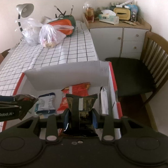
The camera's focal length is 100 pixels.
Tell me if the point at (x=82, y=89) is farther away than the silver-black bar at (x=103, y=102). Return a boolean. True
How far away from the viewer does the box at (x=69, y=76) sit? 29 centimetres.
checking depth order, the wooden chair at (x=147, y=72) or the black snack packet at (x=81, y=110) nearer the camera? The black snack packet.
